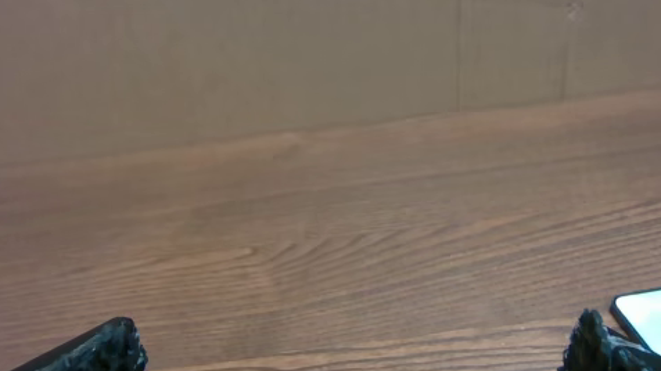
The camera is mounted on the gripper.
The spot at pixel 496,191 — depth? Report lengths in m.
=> Close to 0.43 m.
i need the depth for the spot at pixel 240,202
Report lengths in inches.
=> That's 19 in.
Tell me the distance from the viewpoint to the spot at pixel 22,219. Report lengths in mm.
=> Approximately 519 mm.
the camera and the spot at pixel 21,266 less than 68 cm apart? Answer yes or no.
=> yes
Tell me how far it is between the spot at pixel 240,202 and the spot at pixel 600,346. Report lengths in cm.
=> That's roughly 42 cm.
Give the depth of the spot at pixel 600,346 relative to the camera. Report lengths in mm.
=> It's roughly 83 mm from the lens.
